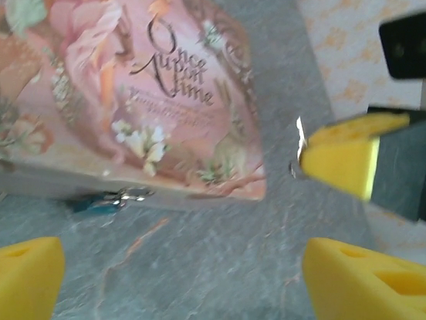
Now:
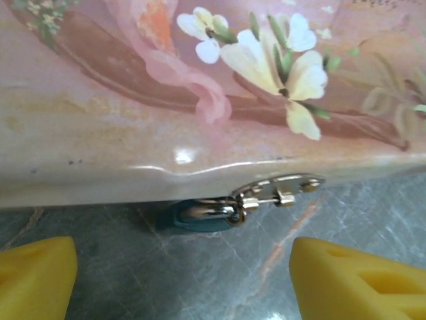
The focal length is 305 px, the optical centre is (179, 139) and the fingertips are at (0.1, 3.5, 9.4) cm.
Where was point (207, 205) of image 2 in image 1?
[107, 198]
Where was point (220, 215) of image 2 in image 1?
[112, 205]
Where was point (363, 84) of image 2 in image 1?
[178, 158]
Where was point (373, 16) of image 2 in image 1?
[191, 130]
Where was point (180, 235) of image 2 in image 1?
[84, 222]
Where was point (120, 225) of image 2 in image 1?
[50, 210]
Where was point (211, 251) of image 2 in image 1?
[100, 234]
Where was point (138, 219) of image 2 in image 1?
[61, 208]
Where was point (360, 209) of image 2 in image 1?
[191, 226]
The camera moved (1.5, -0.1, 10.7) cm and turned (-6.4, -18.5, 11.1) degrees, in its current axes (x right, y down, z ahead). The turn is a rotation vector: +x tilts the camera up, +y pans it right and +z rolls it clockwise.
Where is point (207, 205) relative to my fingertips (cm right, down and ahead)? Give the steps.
Same point in image 1: (107, 198)
Lens distortion: small
With the camera's turn undone = (107, 198) rotated by (6.4, 18.5, -11.1) degrees = (216, 165)
Disparity in y = 165 - 205 = -40 px
Pixels from centre = 165 - 139 = 26 px
Depth = (focal length * move down - pixels from centre * move ahead) / disparity = (305 * (-0.1) - 26 * 10.7) / (-40) = (-30.5 - 278.2) / (-40) = -308.7 / (-40) = 7.7 cm
Right of the camera = (x - centre x) * depth / focal length = (207 - 179) * 7.7 / 305 = 0.7 cm
Down from the camera = (y - centre y) * depth / focal length = (205 - 139) * 7.7 / 305 = 1.7 cm
From the fingertips = (right, down, depth) - fingertips = (0.7, 1.7, 7.7) - (0.1, 3.5, 9.4) = (0.6, -1.8, -1.7) cm
Between the fingers? no
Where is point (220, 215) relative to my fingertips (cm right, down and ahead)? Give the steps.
Same point in image 1: (112, 205)
Lens distortion: small
With the camera's turn undone = (112, 205) rotated by (6.4, 18.5, -11.1) degrees = (222, 171)
Disparity in y = 171 - 215 = -44 px
Pixels from centre = 171 - 139 = 32 px
Depth = (focal length * move down - pixels from centre * move ahead) / disparity = (305 * (-0.1) - 32 * 10.7) / (-44) = (-30.5 - 342.4) / (-44) = -372.9 / (-44) = 8.5 cm
Right of the camera = (x - centre x) * depth / focal length = (220 - 179) * 8.5 / 305 = 1.1 cm
Down from the camera = (y - centre y) * depth / focal length = (215 - 139) * 8.5 / 305 = 2.1 cm
From the fingertips = (right, down, depth) - fingertips = (1.1, 2.1, 8.5) - (0.1, 3.5, 9.4) = (1.0, -1.4, -0.9) cm
Between the fingers? maybe
